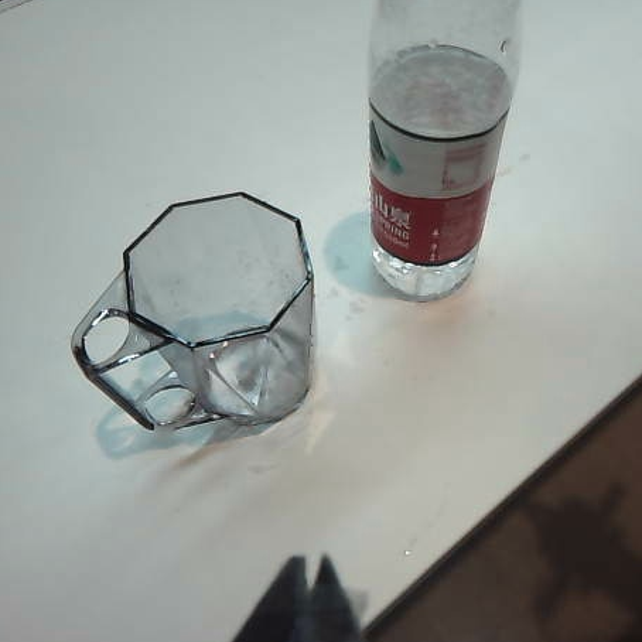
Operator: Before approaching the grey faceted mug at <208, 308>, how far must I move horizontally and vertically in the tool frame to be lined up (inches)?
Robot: Left by 3.3 inches and down by 3.4 inches.
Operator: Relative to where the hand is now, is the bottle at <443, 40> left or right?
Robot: Right.
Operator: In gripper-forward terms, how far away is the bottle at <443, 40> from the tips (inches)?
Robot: 8.6 inches.
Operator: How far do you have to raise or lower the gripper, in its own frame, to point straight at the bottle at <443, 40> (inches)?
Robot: Up by 2.1 inches.
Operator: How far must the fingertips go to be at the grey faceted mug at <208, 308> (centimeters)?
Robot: 27.9 centimeters.
